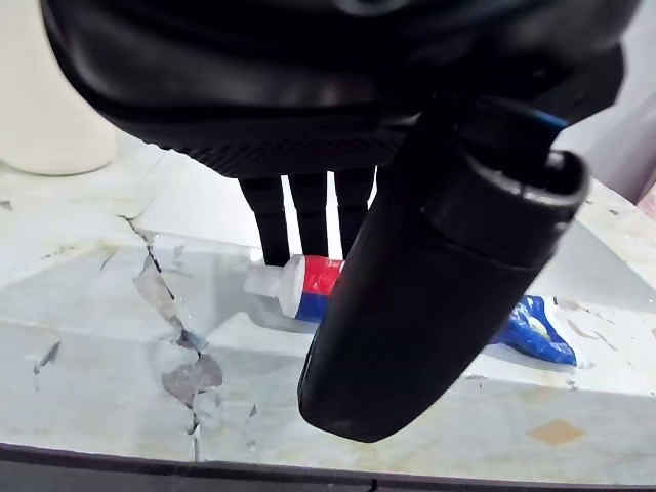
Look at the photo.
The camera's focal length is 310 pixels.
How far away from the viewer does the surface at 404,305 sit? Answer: 1.9 inches
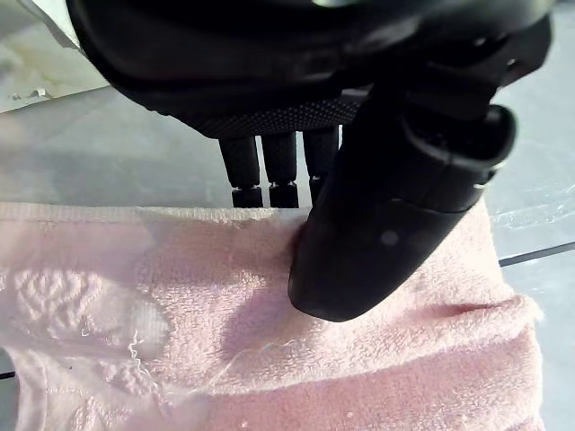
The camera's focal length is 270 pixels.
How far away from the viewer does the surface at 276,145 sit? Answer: 4.7 inches
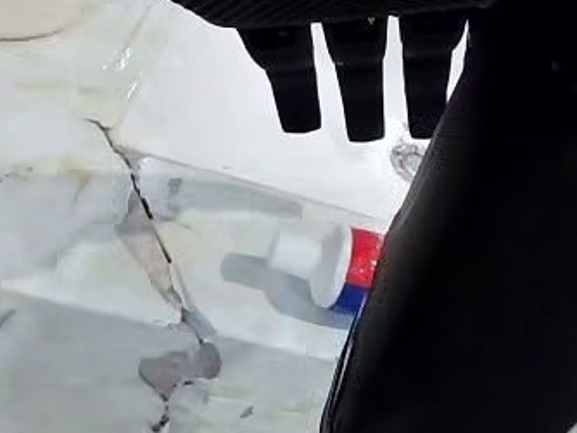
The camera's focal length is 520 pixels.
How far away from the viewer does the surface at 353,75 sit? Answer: 5.5 inches
